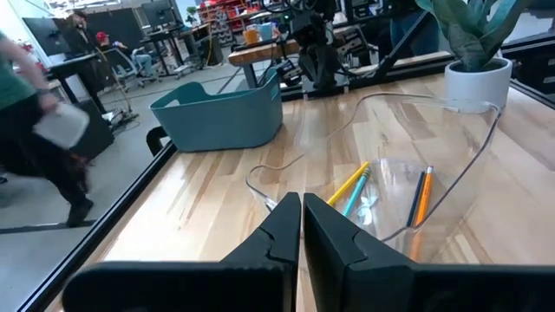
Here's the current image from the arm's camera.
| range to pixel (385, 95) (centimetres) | 67 |
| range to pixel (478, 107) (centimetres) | 50 |
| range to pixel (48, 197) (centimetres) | 276 |
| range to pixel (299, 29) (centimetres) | 56 |
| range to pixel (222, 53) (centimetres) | 537 |
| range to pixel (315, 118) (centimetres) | 65 |
